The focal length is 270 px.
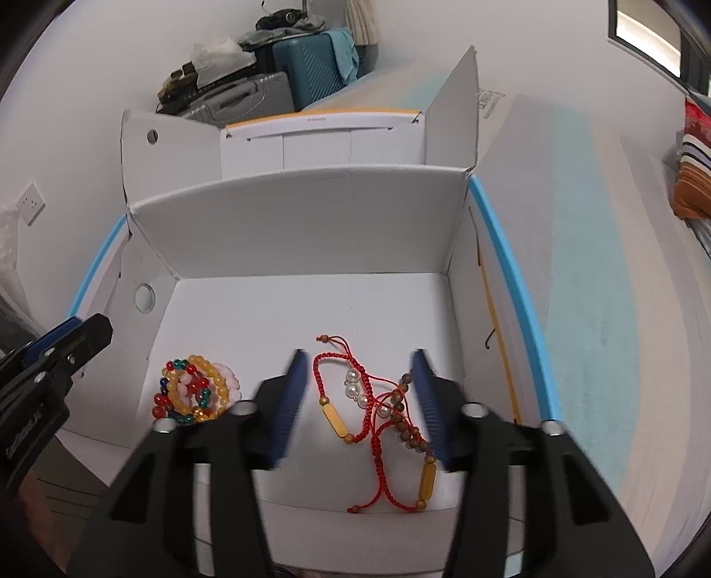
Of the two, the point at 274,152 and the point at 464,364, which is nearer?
the point at 464,364

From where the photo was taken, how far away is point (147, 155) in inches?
8.48

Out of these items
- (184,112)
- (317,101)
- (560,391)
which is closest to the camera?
(560,391)

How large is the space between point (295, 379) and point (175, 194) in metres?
0.215

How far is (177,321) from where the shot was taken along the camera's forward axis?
257 mm

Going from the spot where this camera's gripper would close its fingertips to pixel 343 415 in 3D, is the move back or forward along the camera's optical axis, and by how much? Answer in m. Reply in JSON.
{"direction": "forward", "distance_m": 0.068}

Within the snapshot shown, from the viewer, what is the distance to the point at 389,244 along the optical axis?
0.803 feet

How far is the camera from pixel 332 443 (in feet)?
0.604

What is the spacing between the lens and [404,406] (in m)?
0.196

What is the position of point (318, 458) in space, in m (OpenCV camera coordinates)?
(-0.033, 0.128, 0.177)

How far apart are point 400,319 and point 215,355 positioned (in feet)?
0.592

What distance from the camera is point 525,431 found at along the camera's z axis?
65 millimetres

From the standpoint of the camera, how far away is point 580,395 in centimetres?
18.0

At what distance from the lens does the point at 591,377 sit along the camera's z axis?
188 millimetres

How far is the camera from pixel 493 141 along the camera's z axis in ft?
1.651

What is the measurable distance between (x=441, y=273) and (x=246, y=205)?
19.8 cm

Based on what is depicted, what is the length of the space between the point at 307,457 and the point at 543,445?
0.176 meters

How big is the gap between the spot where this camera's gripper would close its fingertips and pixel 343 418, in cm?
9.4

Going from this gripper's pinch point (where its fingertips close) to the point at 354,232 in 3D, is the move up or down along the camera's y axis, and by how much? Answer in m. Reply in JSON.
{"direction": "up", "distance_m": 0.086}

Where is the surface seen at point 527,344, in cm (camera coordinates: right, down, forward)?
(7.5, 2.5, 10.7)

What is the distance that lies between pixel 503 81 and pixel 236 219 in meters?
1.117

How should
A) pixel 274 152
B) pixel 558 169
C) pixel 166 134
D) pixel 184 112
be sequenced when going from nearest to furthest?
pixel 166 134 < pixel 274 152 < pixel 558 169 < pixel 184 112

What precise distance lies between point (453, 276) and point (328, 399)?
0.515ft

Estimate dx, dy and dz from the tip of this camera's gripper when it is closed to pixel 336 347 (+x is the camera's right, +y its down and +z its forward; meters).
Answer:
(-0.024, 0.014, 0.104)

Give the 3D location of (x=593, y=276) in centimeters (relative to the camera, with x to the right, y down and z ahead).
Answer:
(29.6, -1.7, 26.0)

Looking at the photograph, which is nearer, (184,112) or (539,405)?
(539,405)
